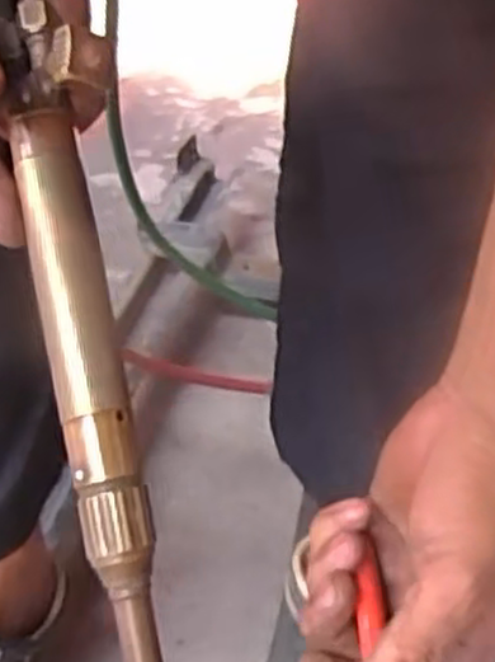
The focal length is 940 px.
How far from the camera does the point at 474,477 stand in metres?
0.343

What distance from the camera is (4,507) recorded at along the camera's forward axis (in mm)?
603

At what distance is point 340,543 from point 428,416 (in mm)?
62

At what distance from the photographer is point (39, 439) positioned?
620mm

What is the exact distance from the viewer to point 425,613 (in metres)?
0.326

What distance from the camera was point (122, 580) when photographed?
1.160 feet

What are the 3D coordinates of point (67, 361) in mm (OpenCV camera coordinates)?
(-67, 11, 361)

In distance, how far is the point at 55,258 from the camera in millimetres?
369

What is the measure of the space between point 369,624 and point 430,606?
4.9 centimetres

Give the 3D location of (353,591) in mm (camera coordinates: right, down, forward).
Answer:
(42, 101, 370)

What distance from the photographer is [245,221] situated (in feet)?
4.775

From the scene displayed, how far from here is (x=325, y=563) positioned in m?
0.378

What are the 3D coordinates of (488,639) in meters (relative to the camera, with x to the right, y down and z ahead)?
(0.091, 0.116, 0.353)

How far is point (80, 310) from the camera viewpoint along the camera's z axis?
367mm
